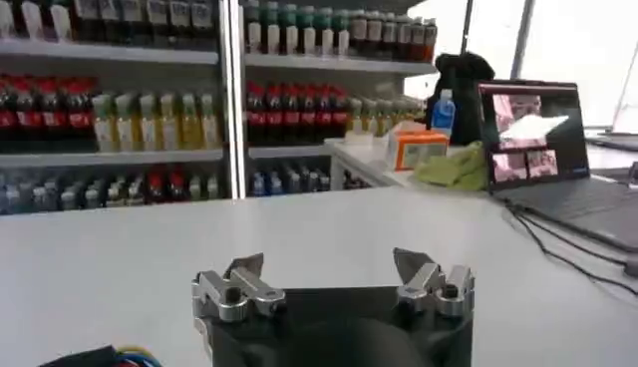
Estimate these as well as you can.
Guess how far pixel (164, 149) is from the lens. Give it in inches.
49.2 inches or so.
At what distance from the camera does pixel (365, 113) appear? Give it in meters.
Pixel (365, 113) sits about 1.471 meters away.
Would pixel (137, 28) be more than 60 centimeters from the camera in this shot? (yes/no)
Yes.
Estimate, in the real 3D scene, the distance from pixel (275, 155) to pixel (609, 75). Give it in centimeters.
Somewhere around 289.7 centimeters.
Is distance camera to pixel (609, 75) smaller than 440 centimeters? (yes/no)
Yes.
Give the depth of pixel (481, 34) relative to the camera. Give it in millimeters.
2244 millimeters from the camera.
